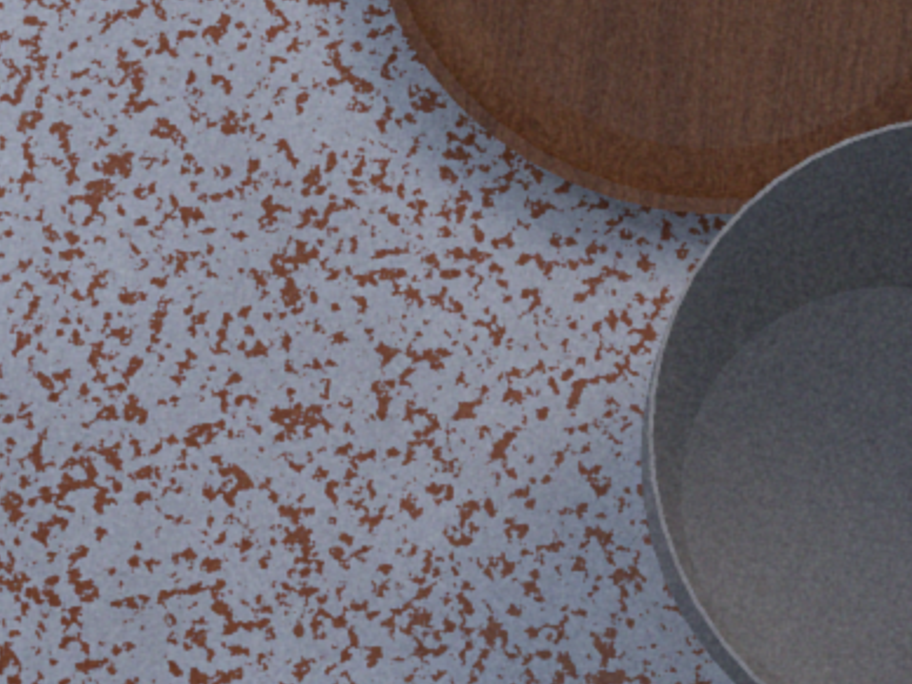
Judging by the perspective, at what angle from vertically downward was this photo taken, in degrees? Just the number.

13

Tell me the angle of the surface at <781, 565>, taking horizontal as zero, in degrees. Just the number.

0

